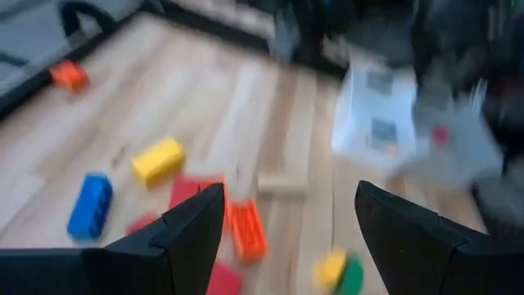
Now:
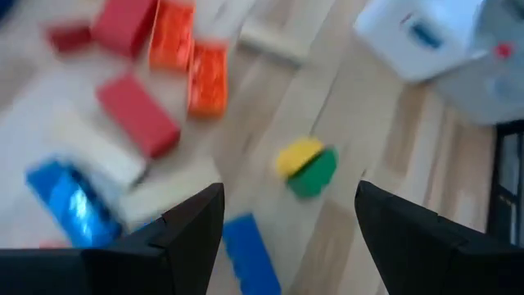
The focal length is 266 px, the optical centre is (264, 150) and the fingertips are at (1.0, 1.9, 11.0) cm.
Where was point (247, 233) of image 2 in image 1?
out of view
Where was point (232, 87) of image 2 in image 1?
[265, 228]
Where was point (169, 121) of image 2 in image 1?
[231, 274]
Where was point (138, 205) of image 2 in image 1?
out of view
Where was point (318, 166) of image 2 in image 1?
[350, 276]
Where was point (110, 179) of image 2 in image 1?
out of view
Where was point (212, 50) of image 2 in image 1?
[245, 208]
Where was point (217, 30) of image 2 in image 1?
[240, 188]
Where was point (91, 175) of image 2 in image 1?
out of view
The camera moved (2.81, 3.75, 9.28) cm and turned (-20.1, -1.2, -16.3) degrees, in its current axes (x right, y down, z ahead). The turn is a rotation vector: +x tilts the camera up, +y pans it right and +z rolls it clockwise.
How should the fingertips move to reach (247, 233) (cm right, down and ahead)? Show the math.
Same point in image 1: out of view, so can't triangulate
Depth ~ 20.2 cm
Right of the camera = (x - centre x) * depth / focal length = (247 - 264) * 20.2 / 266 = -1.3 cm
Down from the camera = (y - centre y) * depth / focal length = (233 - 150) * 20.2 / 266 = 6.3 cm
From the fingertips = (right, down, depth) - fingertips = (-1.3, 6.3, 20.2) - (1.0, 1.9, 11.0) = (-2.3, 4.4, 9.2) cm
Would closing now pinch that exact spot? no
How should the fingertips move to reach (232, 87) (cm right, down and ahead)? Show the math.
Same point in image 1: (265, 228)
Lens distortion: small
Without the rotation = (265, 228) rotated by (20.1, 1.2, 16.3) degrees = (262, 132)
Parallax in y = 132 - 87 = 45 px
Pixels from centre = 132 - 150 = -18 px
Depth = (focal length * move down - pixels from centre * move ahead) / parallax = (266 * 3.75 - (-18) * 9.28) / 45 = (997.5 - (-167.04)) / 45 = 1164.54 / 45 = 25.9 cm
Right of the camera = (x - centre x) * depth / focal length = (232 - 264) * 25.9 / 266 = -3.1 cm
Down from the camera = (y - centre y) * depth / focal length = (87 - 150) * 25.9 / 266 = -6.1 cm
From the fingertips = (right, down, depth) - fingertips = (-3.1, -6.1, 25.9) - (1.0, 1.9, 11.0) = (-4.1, -8.0, 14.9) cm
Would closing now pinch that exact spot? no
